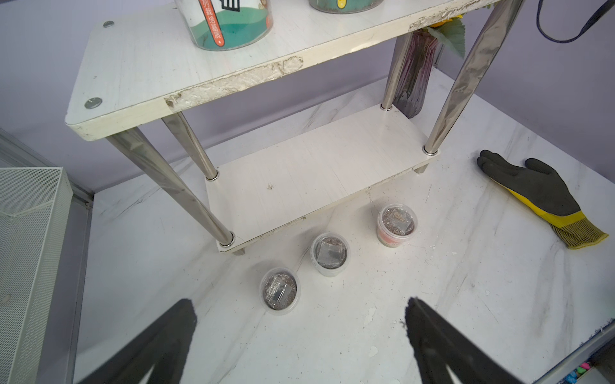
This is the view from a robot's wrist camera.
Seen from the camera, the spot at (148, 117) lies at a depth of 17.2 centimeters.
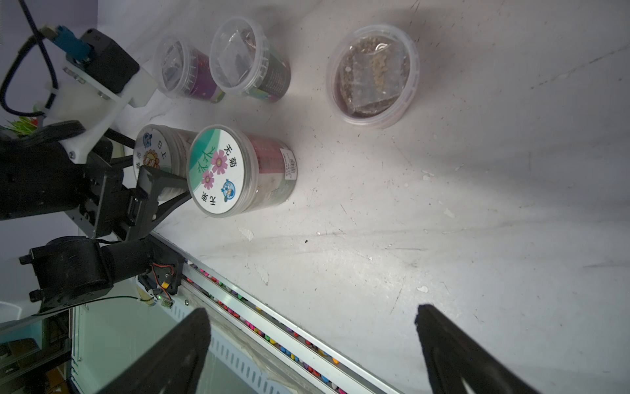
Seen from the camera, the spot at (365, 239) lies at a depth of 23.9 centimeters.
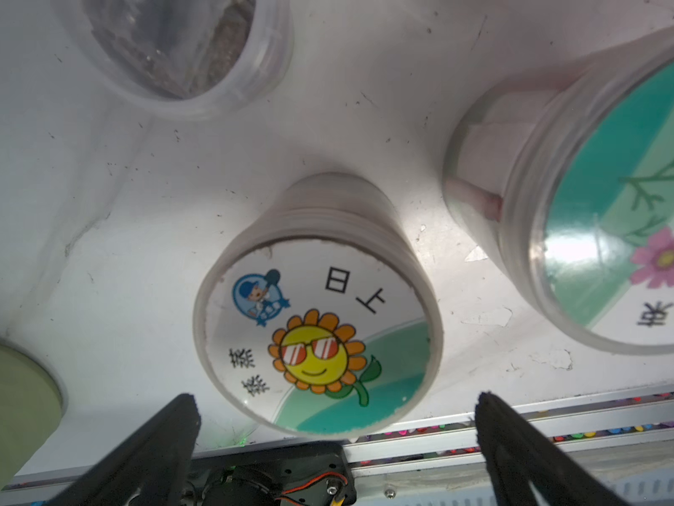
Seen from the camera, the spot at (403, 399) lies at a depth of 10.0 centimeters.
